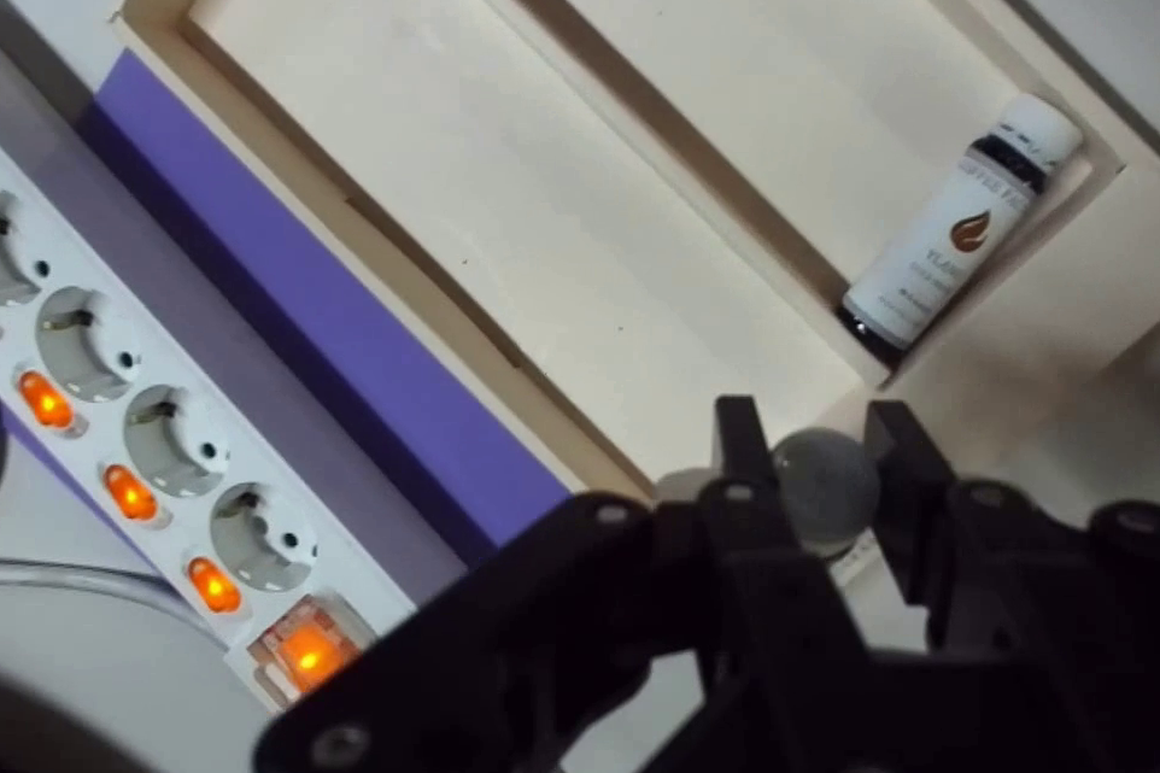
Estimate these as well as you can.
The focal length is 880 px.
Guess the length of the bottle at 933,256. Roughly 8.0 cm.
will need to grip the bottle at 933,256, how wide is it Roughly 2.1 cm.
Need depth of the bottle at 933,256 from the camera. Roughly 24.5 cm.
